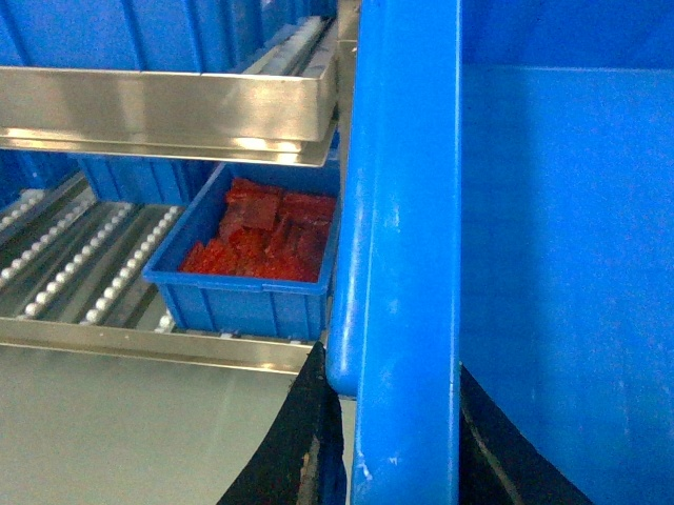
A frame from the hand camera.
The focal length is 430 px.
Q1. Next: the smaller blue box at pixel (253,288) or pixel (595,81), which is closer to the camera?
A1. pixel (595,81)

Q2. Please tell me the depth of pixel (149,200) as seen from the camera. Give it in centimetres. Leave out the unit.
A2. 116.2

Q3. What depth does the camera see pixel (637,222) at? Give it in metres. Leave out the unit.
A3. 0.239

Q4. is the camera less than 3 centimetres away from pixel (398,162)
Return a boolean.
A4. false

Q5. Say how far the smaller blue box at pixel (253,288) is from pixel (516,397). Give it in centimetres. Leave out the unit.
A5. 63.5

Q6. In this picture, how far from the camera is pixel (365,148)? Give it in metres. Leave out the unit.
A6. 0.074

